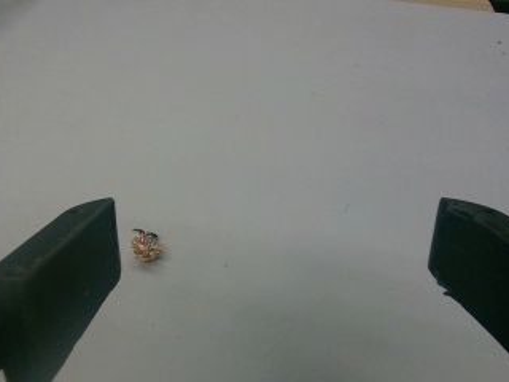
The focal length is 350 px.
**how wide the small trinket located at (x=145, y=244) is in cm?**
1.3 centimeters

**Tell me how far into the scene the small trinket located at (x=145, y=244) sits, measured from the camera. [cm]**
16.9 centimeters

